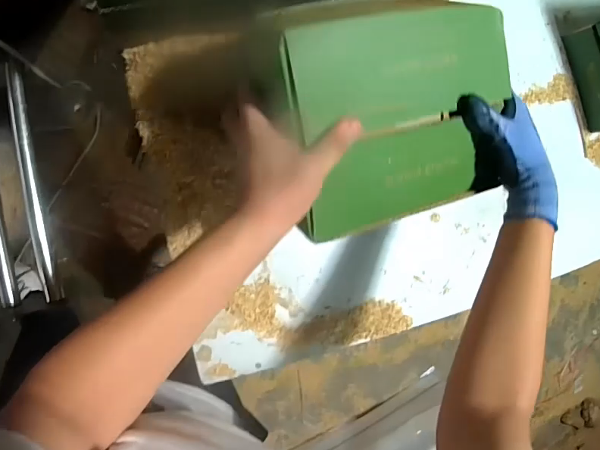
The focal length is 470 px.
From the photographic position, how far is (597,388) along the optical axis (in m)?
2.130

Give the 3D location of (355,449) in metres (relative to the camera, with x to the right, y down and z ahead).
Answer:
(0.212, 0.740, 1.424)

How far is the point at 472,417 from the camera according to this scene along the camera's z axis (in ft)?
1.222

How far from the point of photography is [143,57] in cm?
52.8

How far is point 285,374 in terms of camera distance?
1493 mm

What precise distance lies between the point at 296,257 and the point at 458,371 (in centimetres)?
28.6

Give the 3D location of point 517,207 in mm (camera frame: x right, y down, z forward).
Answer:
(227, -23, 446)

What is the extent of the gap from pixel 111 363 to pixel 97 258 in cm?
103.6

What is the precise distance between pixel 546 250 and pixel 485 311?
8.9 cm

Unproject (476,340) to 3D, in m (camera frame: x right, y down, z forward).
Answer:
(0.174, 0.104, 0.417)

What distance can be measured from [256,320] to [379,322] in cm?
18.4

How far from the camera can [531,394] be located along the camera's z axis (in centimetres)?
37.5

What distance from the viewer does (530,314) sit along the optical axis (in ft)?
1.314

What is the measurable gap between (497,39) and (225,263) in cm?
35.0

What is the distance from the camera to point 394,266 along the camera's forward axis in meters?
0.674

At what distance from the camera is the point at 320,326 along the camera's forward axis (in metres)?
0.647

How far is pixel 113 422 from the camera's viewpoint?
12.61 inches
